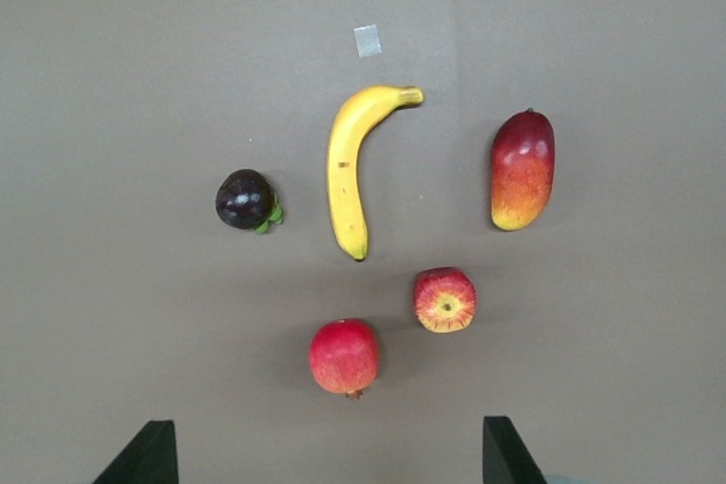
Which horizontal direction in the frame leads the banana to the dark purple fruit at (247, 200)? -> Left.
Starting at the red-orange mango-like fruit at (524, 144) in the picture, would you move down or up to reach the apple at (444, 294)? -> Down.
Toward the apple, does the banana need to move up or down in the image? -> Down.
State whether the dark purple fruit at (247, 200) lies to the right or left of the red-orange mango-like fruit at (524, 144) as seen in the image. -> Left.
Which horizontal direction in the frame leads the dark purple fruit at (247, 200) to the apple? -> Right.
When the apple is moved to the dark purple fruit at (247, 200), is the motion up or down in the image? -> Up.
